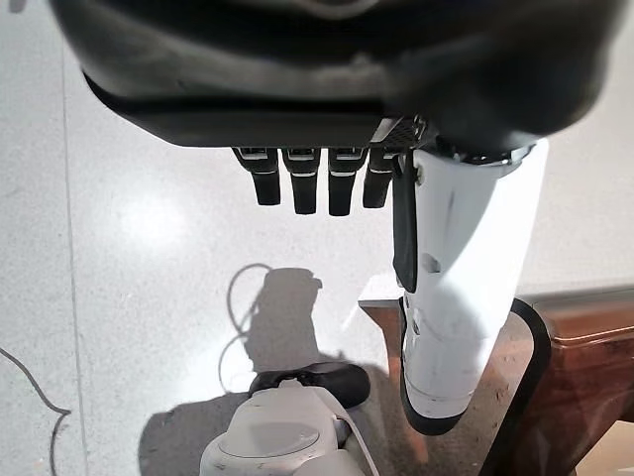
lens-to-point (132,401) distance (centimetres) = 46
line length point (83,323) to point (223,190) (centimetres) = 30
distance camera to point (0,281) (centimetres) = 49
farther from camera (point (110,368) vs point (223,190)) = point (223,190)
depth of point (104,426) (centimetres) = 44
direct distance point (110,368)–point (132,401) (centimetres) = 6
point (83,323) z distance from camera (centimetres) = 49
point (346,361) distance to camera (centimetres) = 52
